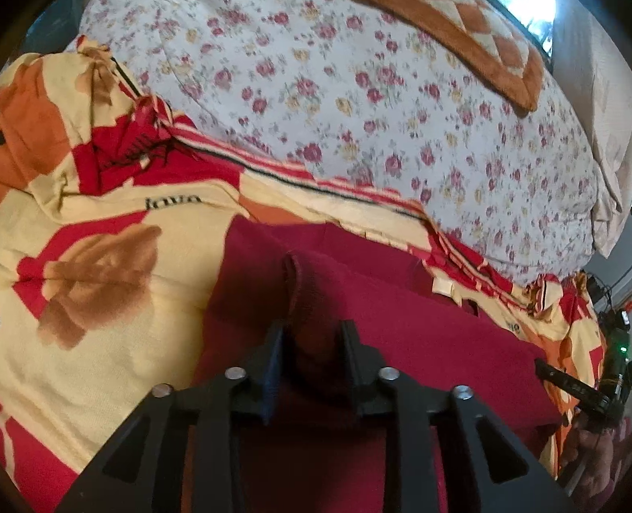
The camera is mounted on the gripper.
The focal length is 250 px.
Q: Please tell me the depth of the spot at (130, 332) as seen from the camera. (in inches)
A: around 4.2 inches
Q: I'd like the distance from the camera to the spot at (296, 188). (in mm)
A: around 287 millimetres
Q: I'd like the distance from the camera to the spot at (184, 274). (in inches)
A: around 5.9 inches
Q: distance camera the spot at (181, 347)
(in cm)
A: around 11.8 centimetres
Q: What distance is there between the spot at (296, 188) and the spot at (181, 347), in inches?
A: around 8.7 inches
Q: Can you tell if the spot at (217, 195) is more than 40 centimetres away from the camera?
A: no
